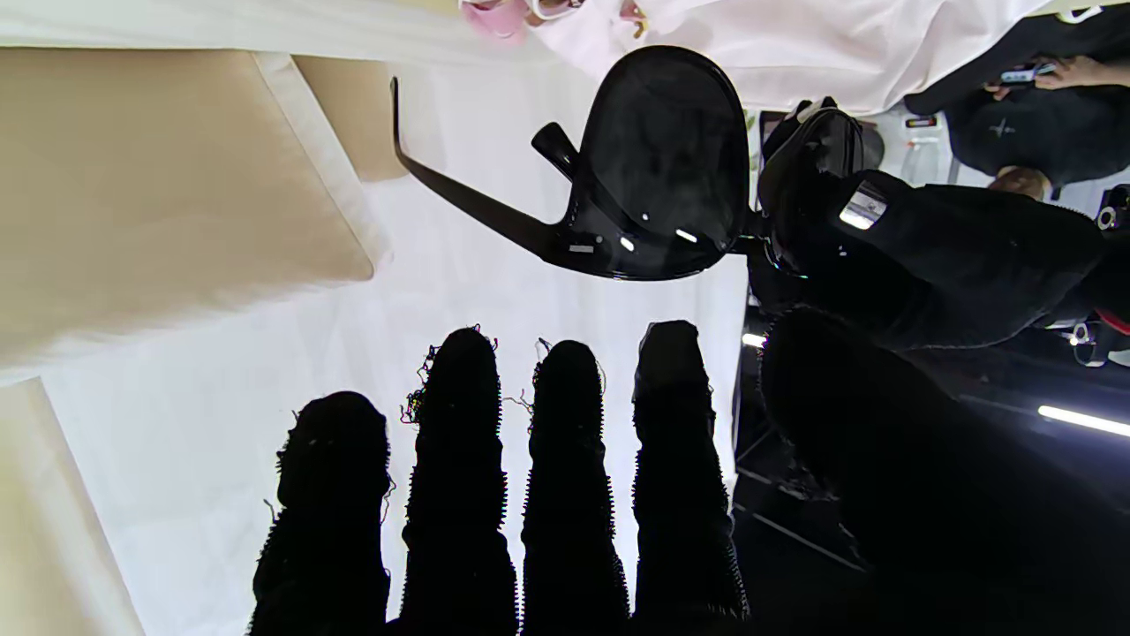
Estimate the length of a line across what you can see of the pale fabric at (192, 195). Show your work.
Real size ≈ 21.8 cm
Endpoints: (192, 51), (192, 321)
Size in the image = 321 − 51 = 270 px
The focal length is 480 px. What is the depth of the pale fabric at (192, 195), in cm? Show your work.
Depth = focal length × real size ÷ size in the image = 480 × 21.8 ÷ 270 = 38.8 cm
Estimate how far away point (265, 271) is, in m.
0.42
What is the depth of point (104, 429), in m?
0.36
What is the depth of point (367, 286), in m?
0.50
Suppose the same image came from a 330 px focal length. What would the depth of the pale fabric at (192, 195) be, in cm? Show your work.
Depth = focal length × real size ÷ size in the image = 330 × 21.8 ÷ 270 = 26.6 cm
